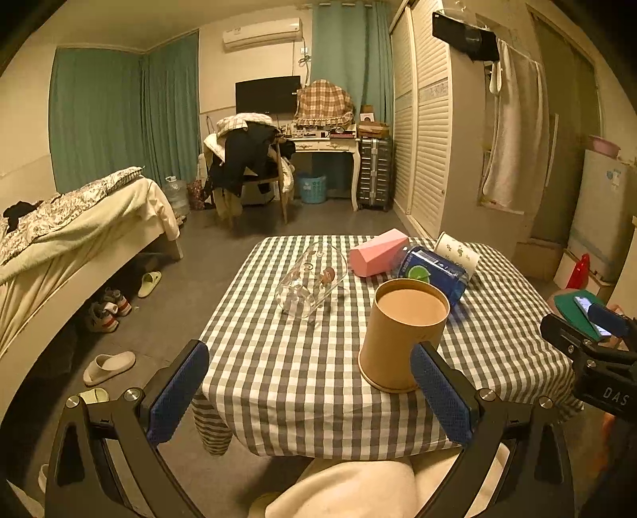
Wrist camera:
* **brown paper cup pixel:** <404, 339>
* **depth at the point at <245, 227>:** 6.7 feet
* **the point at <142, 227> distance to camera:** 3.8 feet
